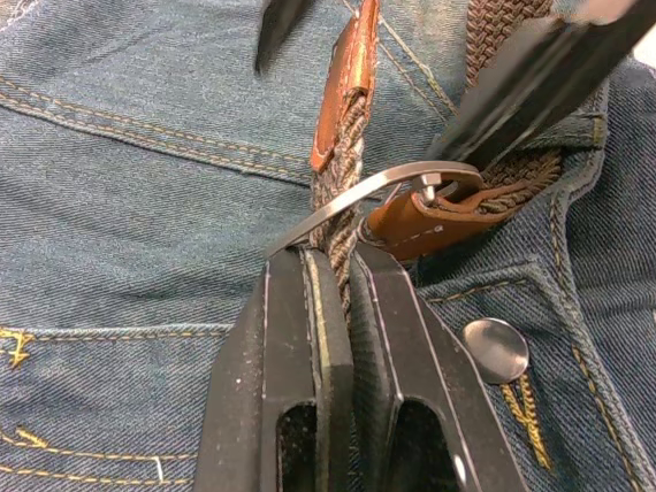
Query: Find the depth of the surface at column 74, row 312. Give it in centimeters.
Result: 13.2
Query: Give the depth of the surface at column 71, row 400 relative to the camera. Give it in centimeters.
Result: 11.8
Query: How far off is the surface at column 314, row 337 from whoever took this picture? Give it in centimeters.
Result: 6.6
Query: What's the depth to the surface at column 14, row 214? Give it in centimeters.
Result: 15.0
